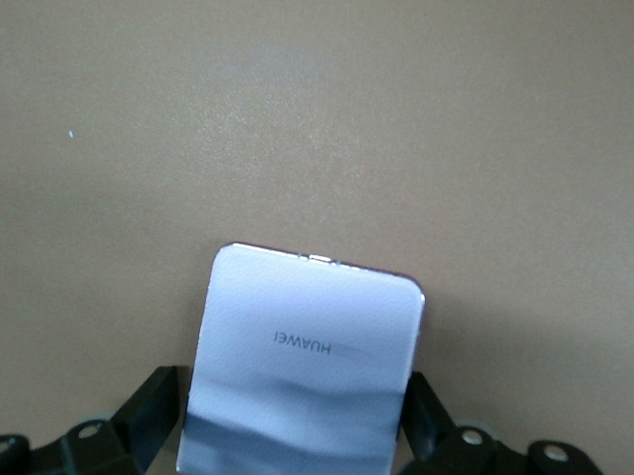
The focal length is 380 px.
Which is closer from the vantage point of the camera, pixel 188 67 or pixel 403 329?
pixel 403 329

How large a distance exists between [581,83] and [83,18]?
19.5cm

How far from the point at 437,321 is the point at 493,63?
9.9cm

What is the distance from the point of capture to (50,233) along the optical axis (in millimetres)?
153

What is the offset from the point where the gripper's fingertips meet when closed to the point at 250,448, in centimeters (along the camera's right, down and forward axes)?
(-1.3, 1.2, -3.4)

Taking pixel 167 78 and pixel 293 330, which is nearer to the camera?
pixel 293 330

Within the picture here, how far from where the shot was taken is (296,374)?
0.130 metres

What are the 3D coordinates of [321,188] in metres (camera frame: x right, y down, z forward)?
(0.001, -0.019, 0.146)

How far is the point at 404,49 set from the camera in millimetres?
145

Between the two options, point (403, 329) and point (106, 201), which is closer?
point (403, 329)

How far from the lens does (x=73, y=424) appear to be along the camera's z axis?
0.494 feet

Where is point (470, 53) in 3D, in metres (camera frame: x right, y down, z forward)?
(0.057, -0.070, 0.143)

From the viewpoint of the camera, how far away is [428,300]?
14.3cm

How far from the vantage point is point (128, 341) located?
15.0 cm

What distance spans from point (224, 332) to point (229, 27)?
117 mm

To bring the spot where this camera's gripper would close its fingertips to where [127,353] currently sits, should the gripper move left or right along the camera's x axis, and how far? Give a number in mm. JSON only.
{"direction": "left", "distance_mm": 65}

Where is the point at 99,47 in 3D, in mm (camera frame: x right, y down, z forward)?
(-88, -77, 152)

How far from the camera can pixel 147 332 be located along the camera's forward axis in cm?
15.0

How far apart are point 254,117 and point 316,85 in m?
0.027

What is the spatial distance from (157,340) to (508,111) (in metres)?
0.160

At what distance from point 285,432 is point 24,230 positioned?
0.428 feet

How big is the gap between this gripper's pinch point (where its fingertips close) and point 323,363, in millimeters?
41

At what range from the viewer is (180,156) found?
0.150m

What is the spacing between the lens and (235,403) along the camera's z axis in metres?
0.131
